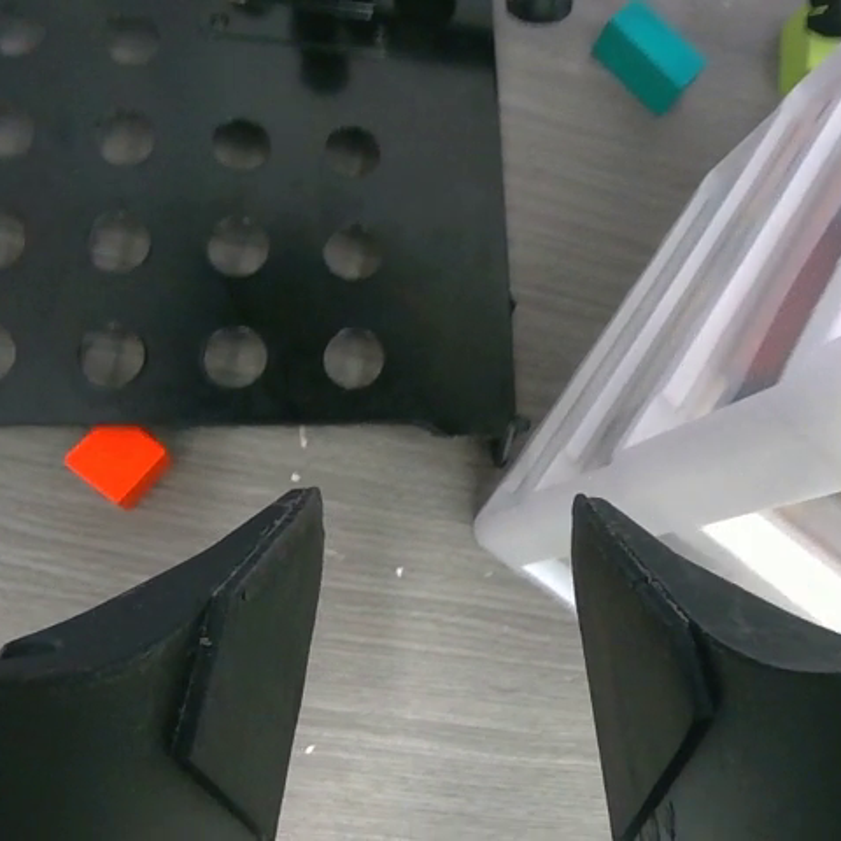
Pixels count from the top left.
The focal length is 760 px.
How far does the orange block sit to either side of the jaws? Reply in plain English. -> About 4.5 inches left.
Looking at the image, how far left or right of the fingertips is the black perforated plate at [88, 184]? Reply in plain English. -> 5.4 inches left or so.
What is the depth gap between the gripper fingertips and the black perforated plate, along the approach direction only? Reply in plain English. -> Around 6.7 inches forward.
